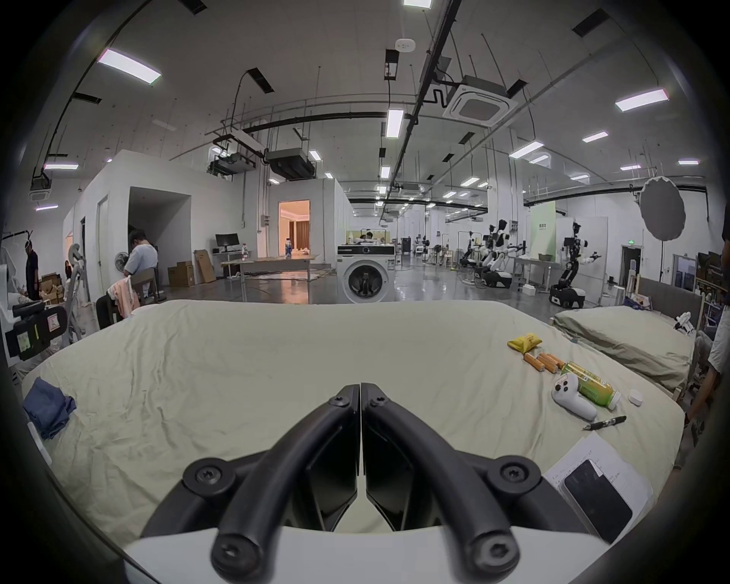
Q: What's the camera depth reading for the spot at pixel (449, 207)? Measure in metres.
A: 7.48
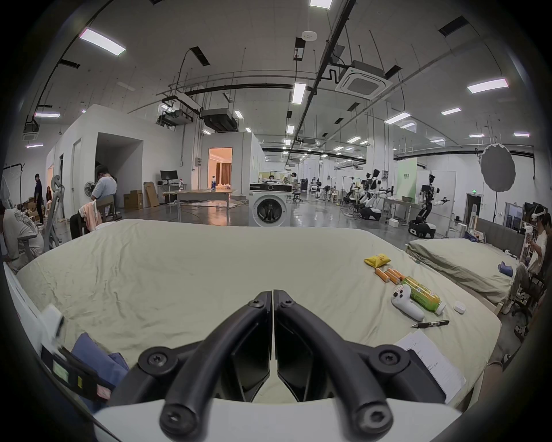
Q: What's the camera depth reading for the spot at pixel (364, 271)? Measure in metres.
A: 0.54
